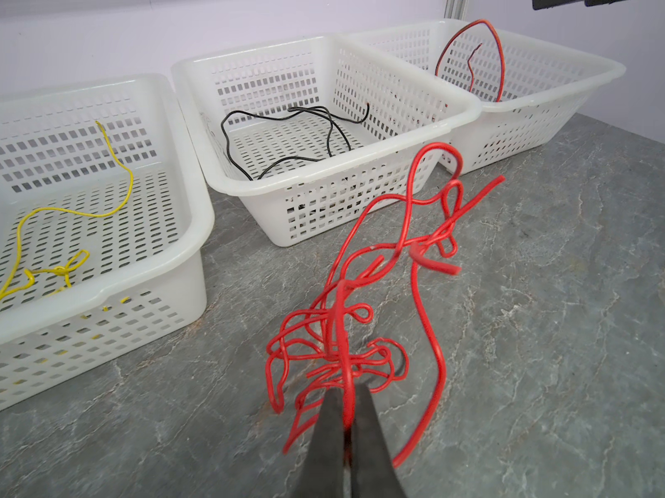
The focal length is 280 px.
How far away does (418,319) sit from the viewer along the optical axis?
0.796ft

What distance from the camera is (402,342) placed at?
23.0 cm

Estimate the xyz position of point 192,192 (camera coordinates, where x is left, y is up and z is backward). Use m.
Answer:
(0.097, 0.037, -0.197)

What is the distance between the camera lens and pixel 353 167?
0.774 ft

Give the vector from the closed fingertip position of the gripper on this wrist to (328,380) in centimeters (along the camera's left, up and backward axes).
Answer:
(0.5, -4.2, -11.6)

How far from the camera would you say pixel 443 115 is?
0.982 ft

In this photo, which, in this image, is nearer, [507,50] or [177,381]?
[177,381]

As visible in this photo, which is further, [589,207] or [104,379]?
[589,207]

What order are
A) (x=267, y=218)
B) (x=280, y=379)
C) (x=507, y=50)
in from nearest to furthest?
(x=280, y=379) < (x=267, y=218) < (x=507, y=50)

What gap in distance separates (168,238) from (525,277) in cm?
36.9

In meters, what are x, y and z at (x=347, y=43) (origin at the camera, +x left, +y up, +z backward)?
(-0.024, 0.294, -0.425)

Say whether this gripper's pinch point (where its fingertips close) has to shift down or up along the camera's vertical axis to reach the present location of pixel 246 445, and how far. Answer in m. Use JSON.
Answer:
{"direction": "down", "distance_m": 0.073}

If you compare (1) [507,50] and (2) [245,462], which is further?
(1) [507,50]

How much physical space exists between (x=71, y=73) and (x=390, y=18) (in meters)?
0.59

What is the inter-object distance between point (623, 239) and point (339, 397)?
37.7 cm

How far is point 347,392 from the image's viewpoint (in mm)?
86

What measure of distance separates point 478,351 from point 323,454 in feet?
0.65

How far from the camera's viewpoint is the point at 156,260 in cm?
15.5

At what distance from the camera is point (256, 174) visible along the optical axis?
38.5cm

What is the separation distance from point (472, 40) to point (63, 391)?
2.319ft

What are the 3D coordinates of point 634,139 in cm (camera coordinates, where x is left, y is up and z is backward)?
(-47.8, 16.2, -42.5)

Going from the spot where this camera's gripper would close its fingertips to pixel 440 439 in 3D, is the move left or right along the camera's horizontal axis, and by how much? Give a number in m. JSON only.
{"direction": "right", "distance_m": 0.070}

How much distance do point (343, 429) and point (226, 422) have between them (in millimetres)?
158

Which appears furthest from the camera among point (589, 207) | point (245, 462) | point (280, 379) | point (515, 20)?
point (515, 20)

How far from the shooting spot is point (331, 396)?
88 millimetres

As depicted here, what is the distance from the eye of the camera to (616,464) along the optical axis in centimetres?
17.3

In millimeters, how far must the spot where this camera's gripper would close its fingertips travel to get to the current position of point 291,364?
138
